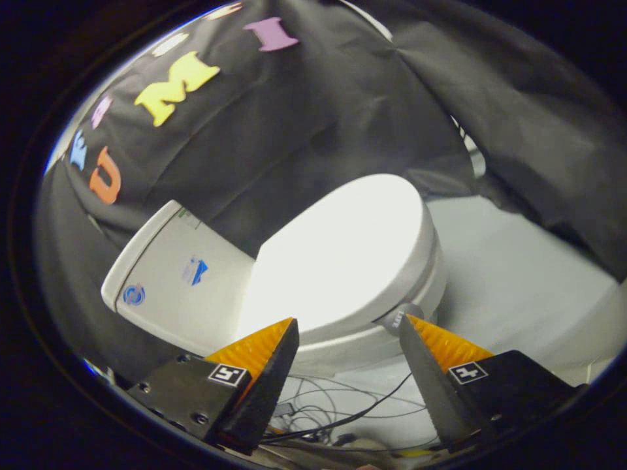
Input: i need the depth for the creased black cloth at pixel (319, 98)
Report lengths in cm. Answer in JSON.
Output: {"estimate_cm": 73.9}
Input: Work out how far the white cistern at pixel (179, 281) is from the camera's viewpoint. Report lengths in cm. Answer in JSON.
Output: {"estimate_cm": 40.6}
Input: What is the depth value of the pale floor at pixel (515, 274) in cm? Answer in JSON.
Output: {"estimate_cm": 35.7}
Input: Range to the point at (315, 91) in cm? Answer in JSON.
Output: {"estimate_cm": 71.4}
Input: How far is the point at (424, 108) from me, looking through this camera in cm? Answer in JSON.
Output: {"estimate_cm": 65.5}
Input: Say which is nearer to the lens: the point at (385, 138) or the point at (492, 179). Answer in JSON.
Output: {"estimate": "point at (492, 179)"}
